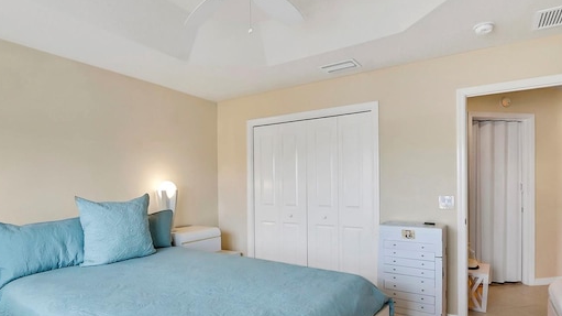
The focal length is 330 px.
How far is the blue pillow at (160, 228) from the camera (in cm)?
318.8
